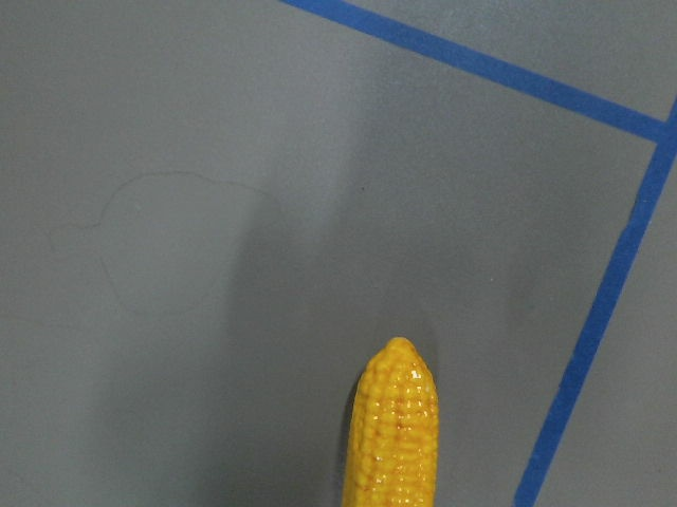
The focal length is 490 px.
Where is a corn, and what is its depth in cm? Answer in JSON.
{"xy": [391, 464], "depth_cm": 18.9}
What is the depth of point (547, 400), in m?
0.225
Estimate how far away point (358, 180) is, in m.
0.221
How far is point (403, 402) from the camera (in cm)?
19.2
